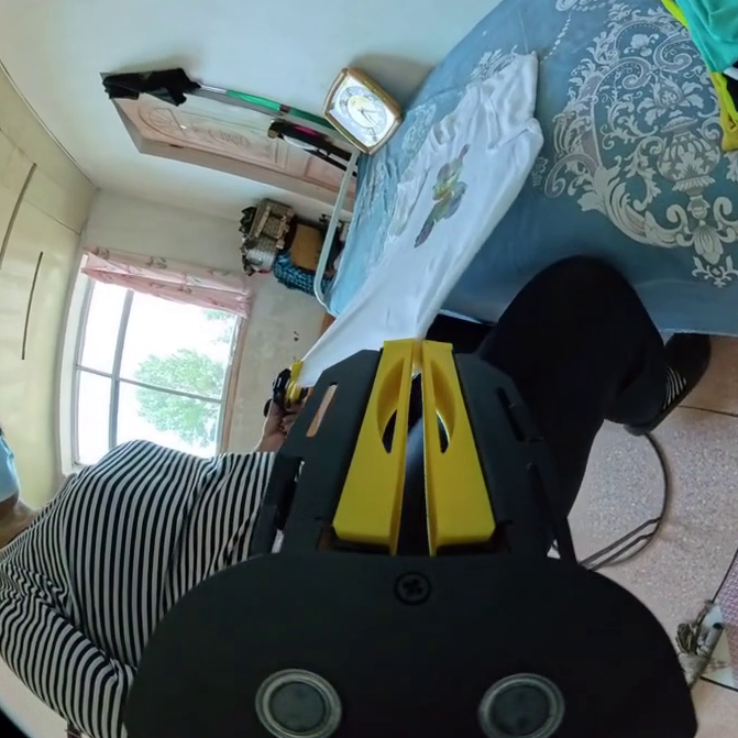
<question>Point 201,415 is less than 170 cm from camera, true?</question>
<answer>no</answer>
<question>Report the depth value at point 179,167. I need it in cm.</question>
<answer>approximately 239 cm</answer>
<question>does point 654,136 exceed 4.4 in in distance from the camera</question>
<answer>yes</answer>
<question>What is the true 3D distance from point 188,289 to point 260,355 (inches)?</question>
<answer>approximately 49 in</answer>
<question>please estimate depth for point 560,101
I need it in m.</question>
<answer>approximately 0.35 m</answer>
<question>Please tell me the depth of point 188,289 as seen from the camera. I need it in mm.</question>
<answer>approximately 3505 mm</answer>
